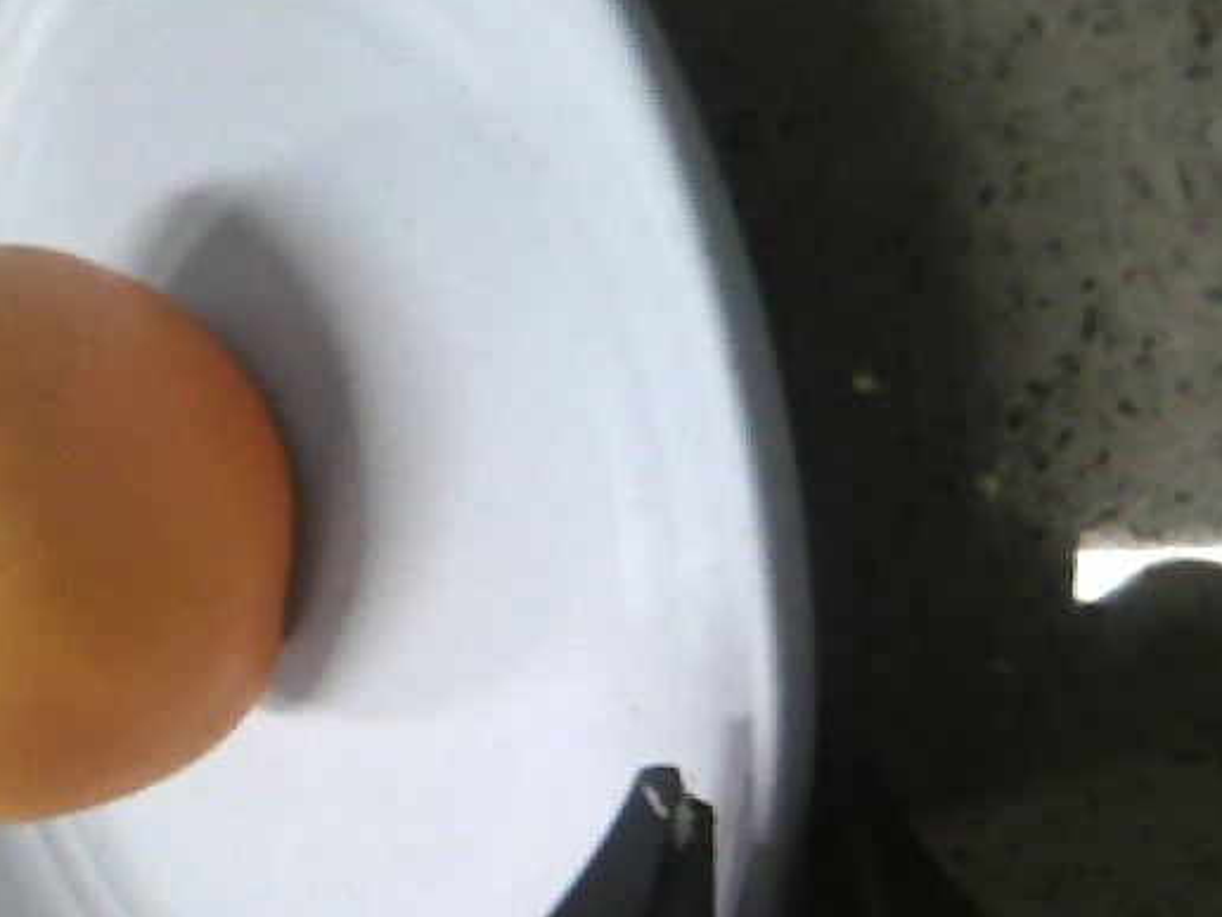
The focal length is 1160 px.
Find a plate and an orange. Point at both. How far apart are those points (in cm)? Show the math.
Plate: at (441, 204), depth ≈ 13.9 cm
Orange: at (136, 477), depth ≈ 13.5 cm
Gap across the image ≈ 4.7 cm
Depth gap = 13.9 − 13.5 = 0.4 cm
Total distance = √(gap across the image² + depth gap²) = √(4.7² + 0.4²) = 4.7 cm
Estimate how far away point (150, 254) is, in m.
0.177
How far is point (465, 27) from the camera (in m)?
0.131
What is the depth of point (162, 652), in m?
0.142
